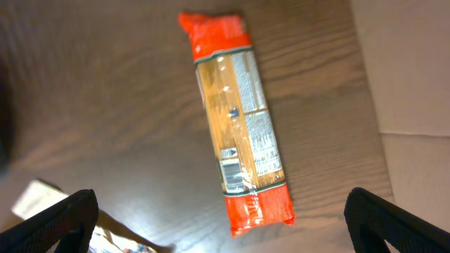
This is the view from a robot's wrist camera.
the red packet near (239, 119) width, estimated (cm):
8.1
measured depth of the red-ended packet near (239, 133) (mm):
292
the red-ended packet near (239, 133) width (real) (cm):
8.1
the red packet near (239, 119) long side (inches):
11.0
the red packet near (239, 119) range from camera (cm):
29.1
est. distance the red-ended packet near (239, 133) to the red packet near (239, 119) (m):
0.018
